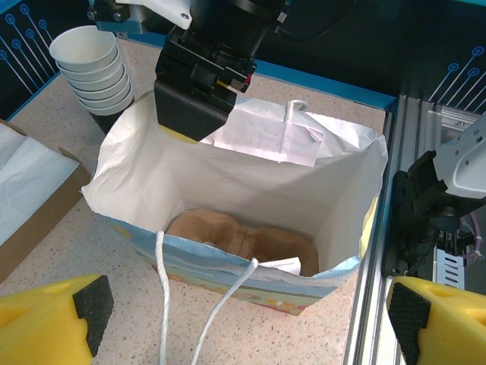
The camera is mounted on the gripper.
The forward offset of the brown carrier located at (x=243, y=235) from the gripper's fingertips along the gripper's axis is 28.9 centimetres.
